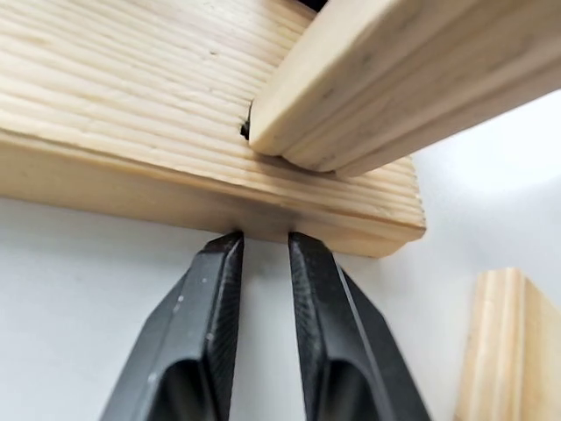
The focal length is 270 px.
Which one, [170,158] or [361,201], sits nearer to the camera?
[170,158]

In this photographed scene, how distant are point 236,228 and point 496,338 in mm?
116

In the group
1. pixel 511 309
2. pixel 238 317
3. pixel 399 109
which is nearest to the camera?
pixel 399 109

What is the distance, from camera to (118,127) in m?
0.068

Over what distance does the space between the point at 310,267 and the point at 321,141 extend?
36 millimetres

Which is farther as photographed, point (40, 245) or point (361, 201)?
point (361, 201)

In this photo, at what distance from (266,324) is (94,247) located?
5.7 cm

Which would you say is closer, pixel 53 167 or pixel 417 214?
pixel 53 167

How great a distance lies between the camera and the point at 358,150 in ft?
0.253

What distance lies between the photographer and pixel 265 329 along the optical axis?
8.6 centimetres

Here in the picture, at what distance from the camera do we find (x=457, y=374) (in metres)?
0.110

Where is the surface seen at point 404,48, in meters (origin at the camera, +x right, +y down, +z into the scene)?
(0.023, -0.032, 0.049)

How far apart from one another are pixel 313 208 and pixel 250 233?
0.084ft

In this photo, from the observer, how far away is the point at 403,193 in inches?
4.16

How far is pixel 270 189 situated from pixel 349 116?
0.095 ft

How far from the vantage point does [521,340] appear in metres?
0.105

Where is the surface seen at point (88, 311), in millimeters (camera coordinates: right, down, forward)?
(-51, 23, 72)

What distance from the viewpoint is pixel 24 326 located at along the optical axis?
6.5 centimetres

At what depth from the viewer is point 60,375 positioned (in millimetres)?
65

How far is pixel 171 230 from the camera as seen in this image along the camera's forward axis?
88mm

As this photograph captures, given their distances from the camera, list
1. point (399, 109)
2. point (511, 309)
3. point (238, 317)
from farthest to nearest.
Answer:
1. point (511, 309)
2. point (238, 317)
3. point (399, 109)

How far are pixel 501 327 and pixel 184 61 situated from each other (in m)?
0.157

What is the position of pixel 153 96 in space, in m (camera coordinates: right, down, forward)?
(-0.035, -0.036, 0.075)
